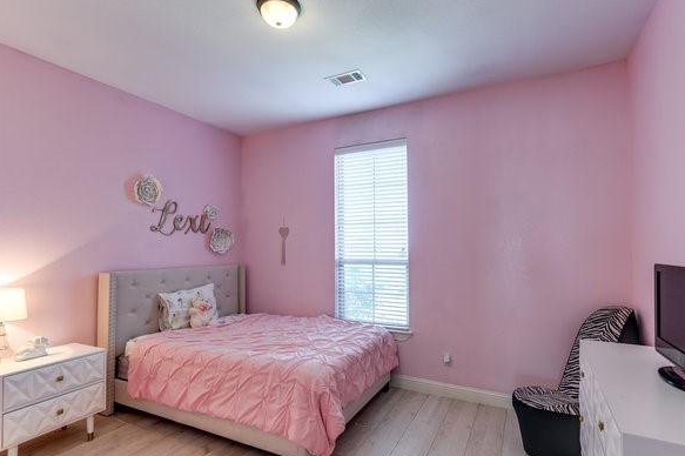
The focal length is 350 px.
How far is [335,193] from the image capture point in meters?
3.78

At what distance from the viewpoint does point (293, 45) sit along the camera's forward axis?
244 centimetres

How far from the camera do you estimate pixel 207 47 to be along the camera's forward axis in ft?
8.05

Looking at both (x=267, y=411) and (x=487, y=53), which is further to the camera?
(x=487, y=53)

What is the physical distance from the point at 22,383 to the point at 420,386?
2890 mm

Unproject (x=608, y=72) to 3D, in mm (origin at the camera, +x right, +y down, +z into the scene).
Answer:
(2004, -1175, 2662)

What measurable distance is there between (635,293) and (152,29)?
3704mm

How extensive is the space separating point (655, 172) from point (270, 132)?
11.7ft

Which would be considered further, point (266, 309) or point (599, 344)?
point (266, 309)

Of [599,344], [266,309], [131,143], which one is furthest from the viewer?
[266,309]

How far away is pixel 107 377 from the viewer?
2.83m

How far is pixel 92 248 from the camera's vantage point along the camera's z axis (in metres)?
2.92

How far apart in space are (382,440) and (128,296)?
2.34 metres

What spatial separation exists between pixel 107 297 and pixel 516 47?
362 centimetres

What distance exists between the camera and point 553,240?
9.17ft

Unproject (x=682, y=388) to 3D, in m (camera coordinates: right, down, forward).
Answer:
(1.34, 0.63, 1.38)

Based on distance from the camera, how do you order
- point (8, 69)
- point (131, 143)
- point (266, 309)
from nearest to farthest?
1. point (8, 69)
2. point (131, 143)
3. point (266, 309)

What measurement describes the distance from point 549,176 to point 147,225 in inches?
140

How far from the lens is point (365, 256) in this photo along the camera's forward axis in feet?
11.8

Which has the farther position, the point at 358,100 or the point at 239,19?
the point at 358,100

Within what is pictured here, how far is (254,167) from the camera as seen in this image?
435cm

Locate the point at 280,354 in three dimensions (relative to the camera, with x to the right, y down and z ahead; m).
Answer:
(-0.42, 0.86, 2.41)

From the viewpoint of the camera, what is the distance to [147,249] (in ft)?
11.0
